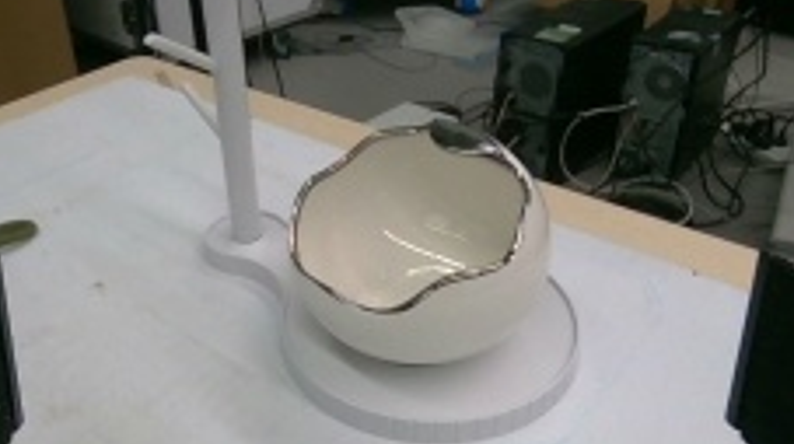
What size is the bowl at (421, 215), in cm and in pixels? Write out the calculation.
Real size: about 12.7 cm
Edge pixels: (292, 241), (547, 241)
Size in the image = 547 - 292 = 255 px
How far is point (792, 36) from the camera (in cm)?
268.5
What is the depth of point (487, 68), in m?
2.583
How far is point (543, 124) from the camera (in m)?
1.782
